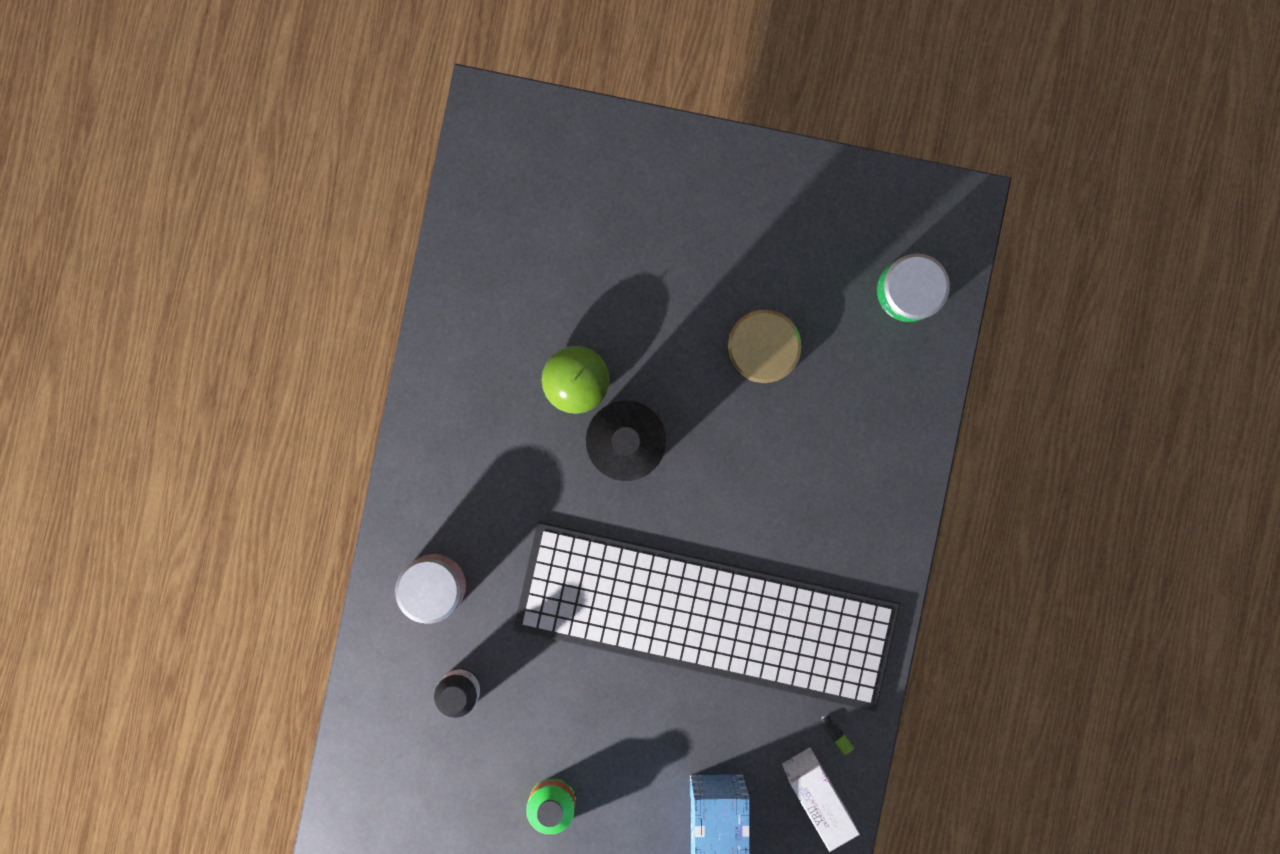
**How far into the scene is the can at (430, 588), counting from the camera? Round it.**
Around 3.3 m.

